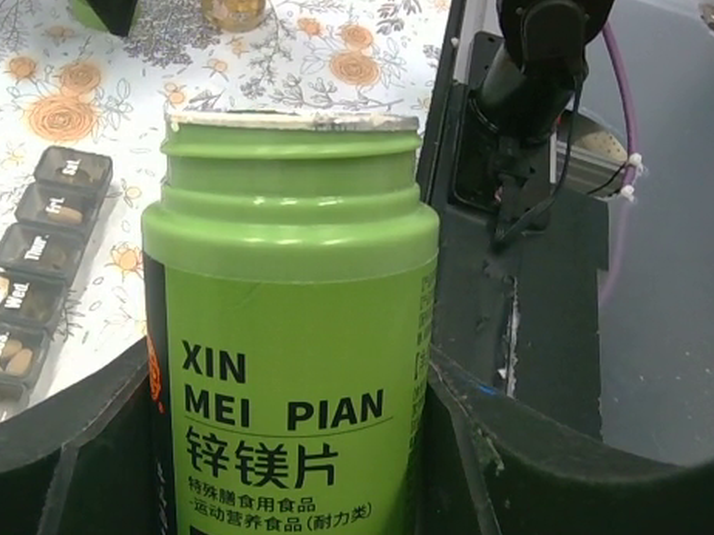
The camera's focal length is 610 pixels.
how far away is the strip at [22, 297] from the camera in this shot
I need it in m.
0.282 m.

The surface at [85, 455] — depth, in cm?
About 7.6 cm.

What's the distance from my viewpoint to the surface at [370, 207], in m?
Close to 0.084 m.

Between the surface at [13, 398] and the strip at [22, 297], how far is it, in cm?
4.9 cm or so.

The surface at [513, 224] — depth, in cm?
Around 41.3 cm.

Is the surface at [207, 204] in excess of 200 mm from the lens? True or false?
false

